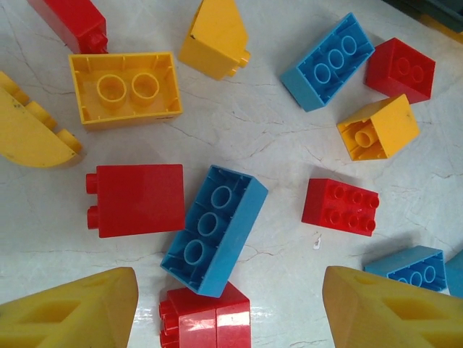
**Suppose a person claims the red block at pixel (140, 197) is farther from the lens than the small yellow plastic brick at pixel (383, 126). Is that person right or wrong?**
wrong

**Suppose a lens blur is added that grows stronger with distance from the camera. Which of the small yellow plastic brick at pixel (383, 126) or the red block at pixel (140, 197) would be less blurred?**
the red block

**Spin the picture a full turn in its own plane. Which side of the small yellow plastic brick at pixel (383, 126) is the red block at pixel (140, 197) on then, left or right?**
left

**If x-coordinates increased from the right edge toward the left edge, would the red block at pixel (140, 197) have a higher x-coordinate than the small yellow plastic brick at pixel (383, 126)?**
yes

